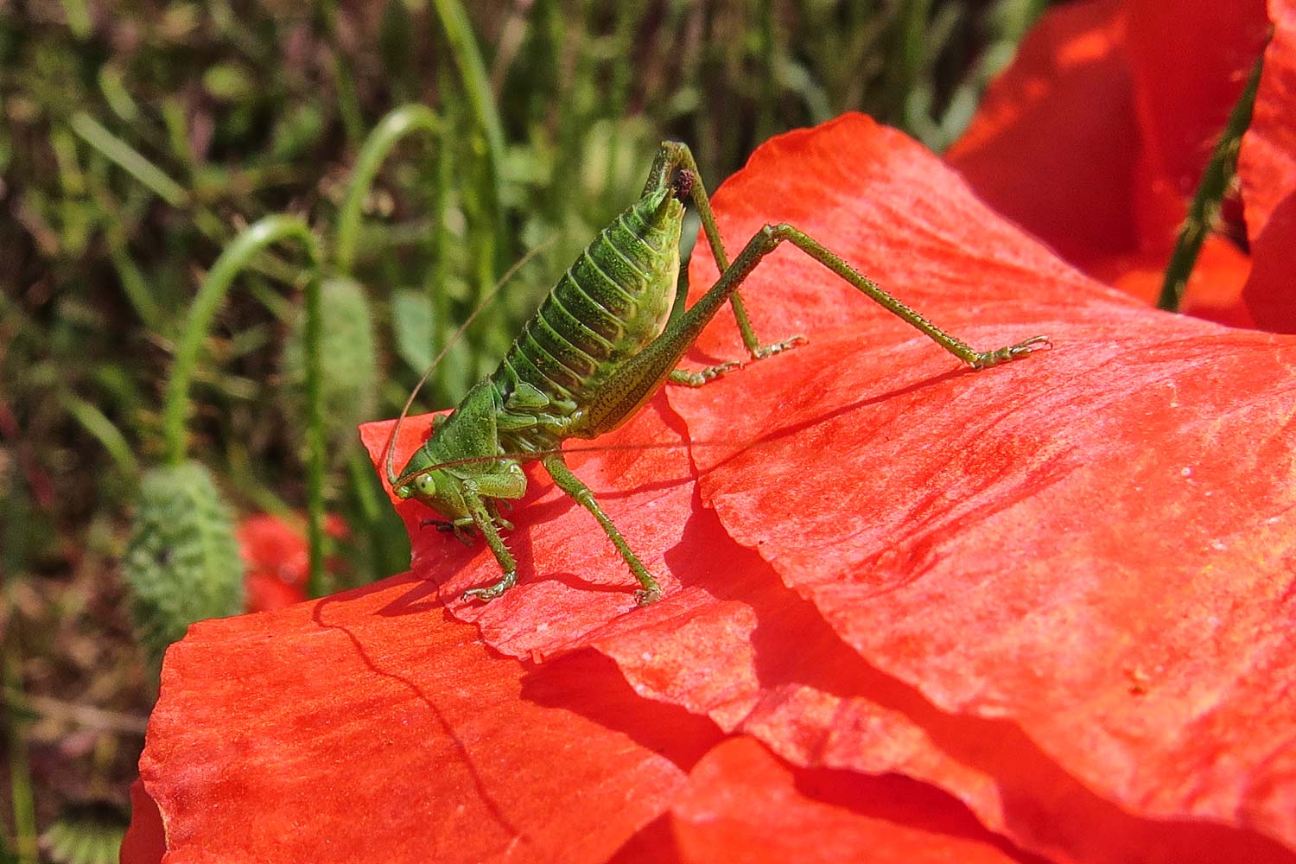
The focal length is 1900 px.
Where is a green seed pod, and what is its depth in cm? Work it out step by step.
Position in the image: (181, 557)
Edges: (158, 663), (189, 461)
Apparent size = √((189 − 158)² + (663 − 461)²) = 204 px
Actual size ≈ 1.8 cm
Depth = focal length × actual size ÷ apparent size = 1900 × 1.8 ÷ 204 = 16.8 cm
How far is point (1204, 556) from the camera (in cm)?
10.7
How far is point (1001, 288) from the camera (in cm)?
13.7
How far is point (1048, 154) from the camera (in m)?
0.170
